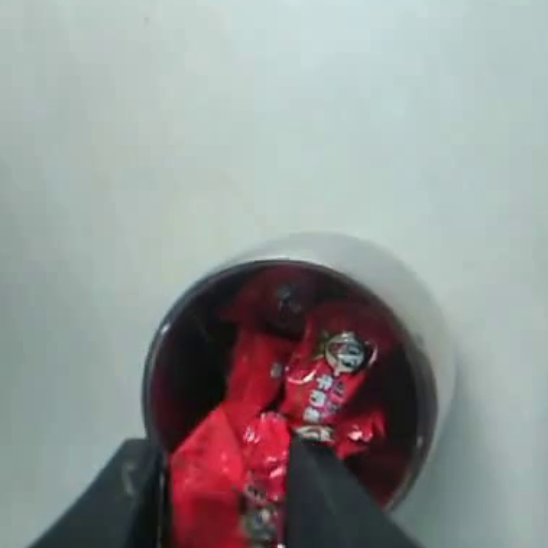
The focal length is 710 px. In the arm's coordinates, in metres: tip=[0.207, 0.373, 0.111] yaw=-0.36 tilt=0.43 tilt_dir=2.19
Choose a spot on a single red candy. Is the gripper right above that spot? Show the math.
Single red candy: at (207, 541)
Going straight down, the gripper lands at: (226, 489)
Offset right in the image ≈ 0.001 m
Offset up in the image ≈ -0.003 m
Image right, in the arm's axes = (cos(yaw), sin(yaw)) = (cos(-0.36), sin(-0.36)) = (0.936, -0.352)
Image up, in the arm's axes = (-sin(yaw), cos(yaw)) = (0.352, 0.936)
Move = offset right · image right + offset up · image up = 0.001 · (0.936, -0.352) + (-0.003) · (0.352, 0.936) = (0.000, -0.003) m
Goal = tip + move = (0.207, 0.373) + (0.000, -0.003) = (0.207, 0.370) m
Length of the move = √(0.000² + (-0.003)²) = 0.003 m
Lined up (within 0.02 m)? 0.003 < 0.02, so yes
